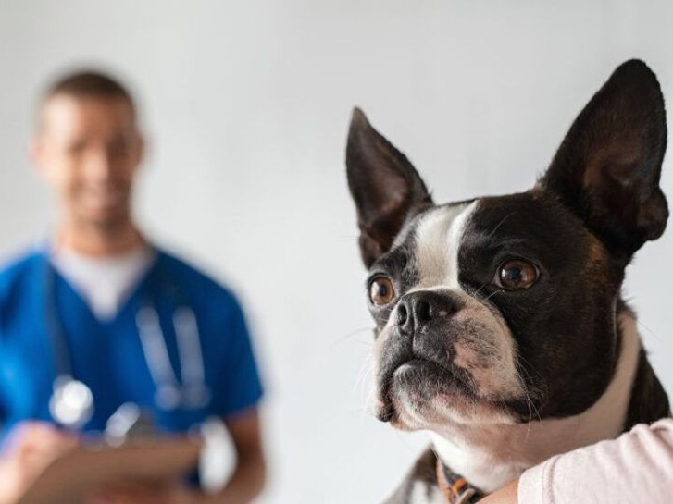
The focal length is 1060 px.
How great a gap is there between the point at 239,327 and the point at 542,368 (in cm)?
119

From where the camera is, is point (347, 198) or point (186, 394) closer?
point (347, 198)

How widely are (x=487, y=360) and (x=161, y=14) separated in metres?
1.74

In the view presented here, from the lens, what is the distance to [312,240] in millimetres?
779

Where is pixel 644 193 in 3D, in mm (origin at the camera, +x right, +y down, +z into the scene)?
(145, -27, 496)

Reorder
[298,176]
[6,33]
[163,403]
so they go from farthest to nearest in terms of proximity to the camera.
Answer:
[6,33], [163,403], [298,176]

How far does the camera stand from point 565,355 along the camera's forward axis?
0.50m

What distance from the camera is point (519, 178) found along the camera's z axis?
0.53m

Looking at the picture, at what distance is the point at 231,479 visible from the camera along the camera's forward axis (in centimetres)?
151

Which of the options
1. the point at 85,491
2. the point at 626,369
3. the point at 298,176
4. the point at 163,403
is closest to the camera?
the point at 626,369

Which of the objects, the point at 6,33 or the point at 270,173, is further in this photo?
the point at 6,33

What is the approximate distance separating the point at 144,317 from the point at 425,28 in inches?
43.2

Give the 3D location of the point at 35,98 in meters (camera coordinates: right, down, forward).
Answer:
(-0.71, -0.36, 2.50)

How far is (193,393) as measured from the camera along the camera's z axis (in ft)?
5.38

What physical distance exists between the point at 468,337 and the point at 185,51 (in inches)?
64.9

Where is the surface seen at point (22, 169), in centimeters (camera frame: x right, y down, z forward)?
(-75, -20, 253)

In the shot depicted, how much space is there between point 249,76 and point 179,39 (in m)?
0.53

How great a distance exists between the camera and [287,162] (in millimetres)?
966

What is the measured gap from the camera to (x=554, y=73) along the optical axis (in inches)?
23.0

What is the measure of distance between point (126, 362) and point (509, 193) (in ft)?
4.05

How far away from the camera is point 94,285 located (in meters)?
1.69

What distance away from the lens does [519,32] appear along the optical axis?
2.06 feet

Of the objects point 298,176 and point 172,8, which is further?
point 172,8
